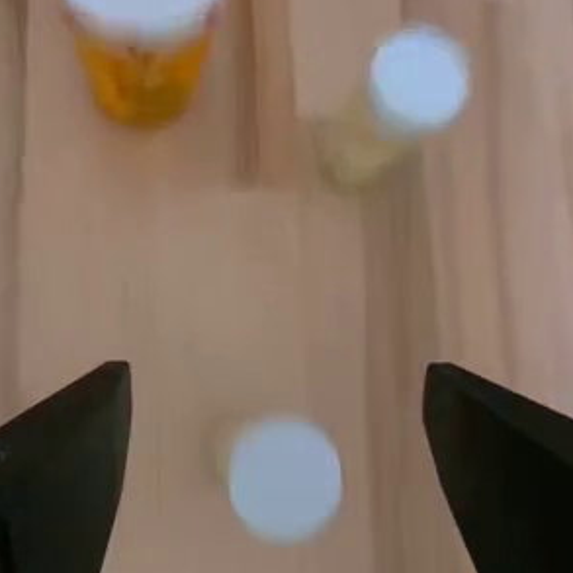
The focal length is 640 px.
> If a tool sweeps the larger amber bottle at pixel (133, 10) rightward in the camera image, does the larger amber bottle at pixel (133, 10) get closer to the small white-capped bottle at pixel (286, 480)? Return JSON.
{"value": "yes"}
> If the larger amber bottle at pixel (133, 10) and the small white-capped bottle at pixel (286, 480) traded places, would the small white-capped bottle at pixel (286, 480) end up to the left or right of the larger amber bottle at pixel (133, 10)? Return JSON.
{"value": "left"}
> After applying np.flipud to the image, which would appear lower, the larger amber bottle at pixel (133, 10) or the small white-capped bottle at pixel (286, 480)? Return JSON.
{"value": "the larger amber bottle"}
